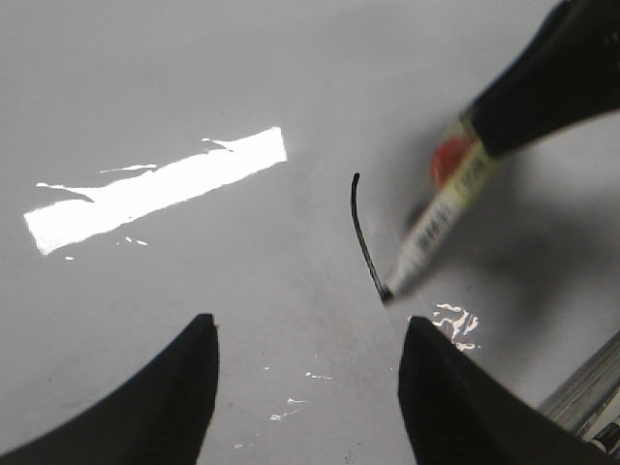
Operator: The point at column 580, row 424 is how far from the point at column 38, row 359?
A) 54 cm B) 25 cm C) 12 cm D) 113 cm
Robot: B
Operator: What depth does the camera see the point at column 580, row 424 at?
A) 25 cm B) 13 cm
Robot: A
Operator: Depth comparison between the point at column 252, row 176 and the point at column 38, row 359: which is farther?
A) the point at column 252, row 176 B) the point at column 38, row 359
Robot: A
Operator: Where along the depth axis is the point at column 506, row 384, counting from the camera?
A) 16 cm B) 24 cm
Robot: B
